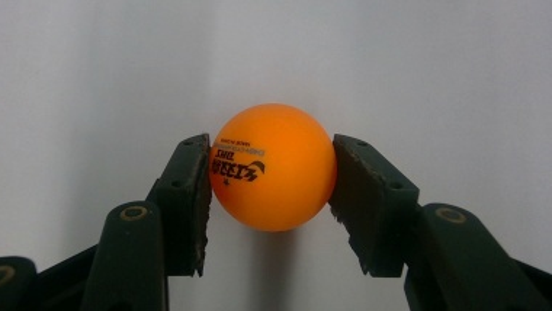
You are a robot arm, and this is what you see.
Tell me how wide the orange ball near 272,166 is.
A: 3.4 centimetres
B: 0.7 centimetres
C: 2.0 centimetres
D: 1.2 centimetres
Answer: A
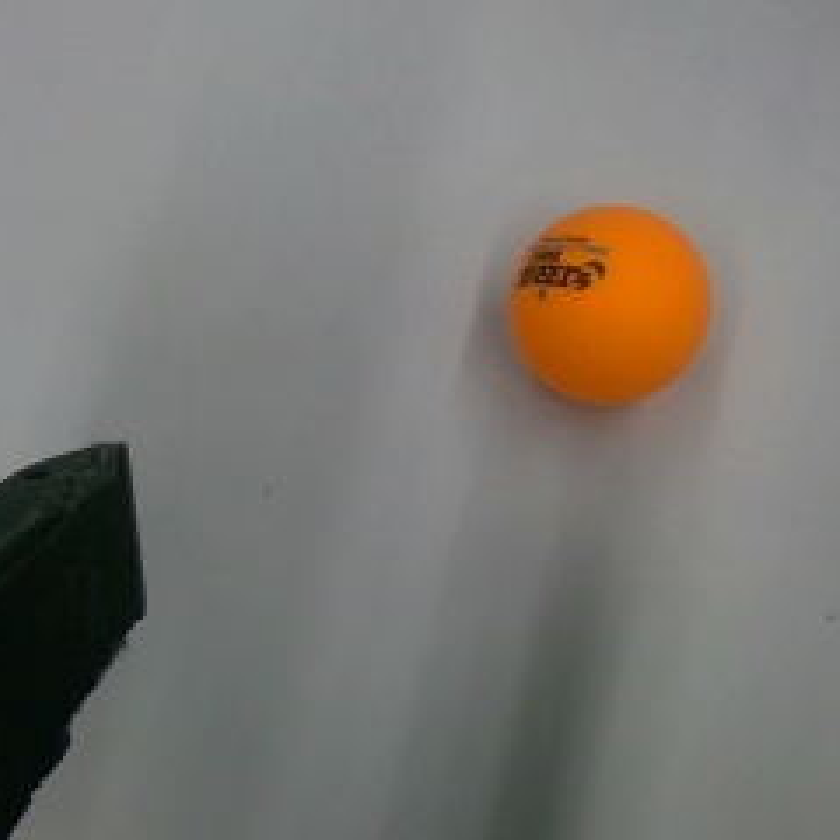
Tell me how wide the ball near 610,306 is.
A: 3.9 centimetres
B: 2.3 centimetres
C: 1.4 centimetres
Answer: A
